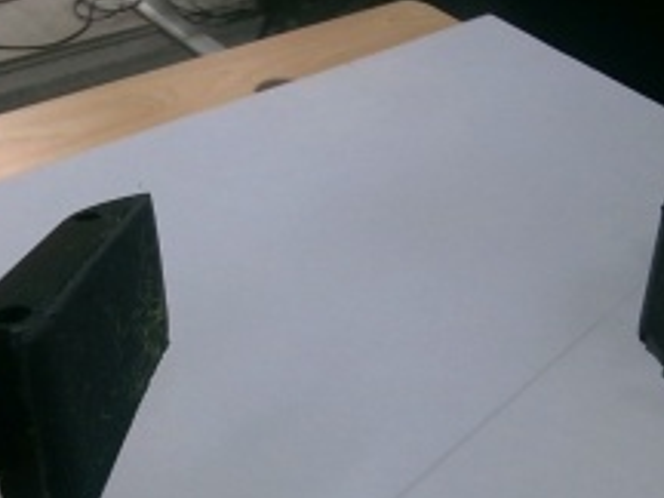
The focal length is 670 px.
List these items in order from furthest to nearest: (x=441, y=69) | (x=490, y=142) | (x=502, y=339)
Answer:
1. (x=441, y=69)
2. (x=490, y=142)
3. (x=502, y=339)

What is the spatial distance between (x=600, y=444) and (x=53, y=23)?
212.3 centimetres

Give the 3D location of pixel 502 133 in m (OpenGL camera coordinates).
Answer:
(0.133, 0.089, -0.519)

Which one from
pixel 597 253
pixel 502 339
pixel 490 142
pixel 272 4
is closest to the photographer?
pixel 502 339

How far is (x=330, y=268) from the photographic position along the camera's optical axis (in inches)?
15.18

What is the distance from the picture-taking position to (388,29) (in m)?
0.687

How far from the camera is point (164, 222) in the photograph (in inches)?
15.81

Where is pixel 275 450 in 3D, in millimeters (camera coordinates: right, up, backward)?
(-25, -90, -294)

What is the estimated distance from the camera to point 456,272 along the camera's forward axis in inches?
15.60

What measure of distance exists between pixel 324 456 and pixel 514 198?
0.244 m

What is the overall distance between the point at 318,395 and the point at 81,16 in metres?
2.086

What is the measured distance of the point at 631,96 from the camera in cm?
59.2

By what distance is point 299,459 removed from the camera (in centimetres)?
29.2

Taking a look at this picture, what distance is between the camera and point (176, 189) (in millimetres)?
425

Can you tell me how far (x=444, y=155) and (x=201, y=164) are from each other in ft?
0.566

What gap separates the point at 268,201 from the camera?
42.6cm

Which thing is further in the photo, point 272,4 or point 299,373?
point 272,4

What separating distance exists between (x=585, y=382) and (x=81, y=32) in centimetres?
202.5

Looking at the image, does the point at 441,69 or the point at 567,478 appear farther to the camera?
the point at 441,69

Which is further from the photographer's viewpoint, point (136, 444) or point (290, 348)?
point (290, 348)

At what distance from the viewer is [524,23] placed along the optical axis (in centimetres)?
147.2

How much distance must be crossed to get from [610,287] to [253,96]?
293 mm

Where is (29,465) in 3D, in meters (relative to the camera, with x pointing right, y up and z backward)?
(-0.035, -0.025, -0.077)
